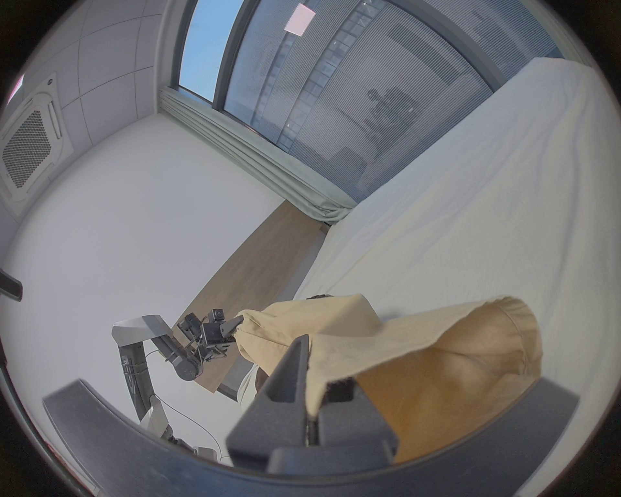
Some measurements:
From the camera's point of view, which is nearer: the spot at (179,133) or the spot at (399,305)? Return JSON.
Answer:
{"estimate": "spot at (399,305)"}
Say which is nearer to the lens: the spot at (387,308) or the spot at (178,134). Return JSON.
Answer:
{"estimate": "spot at (387,308)"}
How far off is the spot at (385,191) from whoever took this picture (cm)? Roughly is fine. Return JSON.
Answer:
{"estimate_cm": 90}
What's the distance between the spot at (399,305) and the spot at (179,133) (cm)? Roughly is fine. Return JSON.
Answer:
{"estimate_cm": 226}
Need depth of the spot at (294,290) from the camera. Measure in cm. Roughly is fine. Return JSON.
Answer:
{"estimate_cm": 111}
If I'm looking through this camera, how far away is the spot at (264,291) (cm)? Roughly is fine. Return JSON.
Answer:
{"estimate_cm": 103}
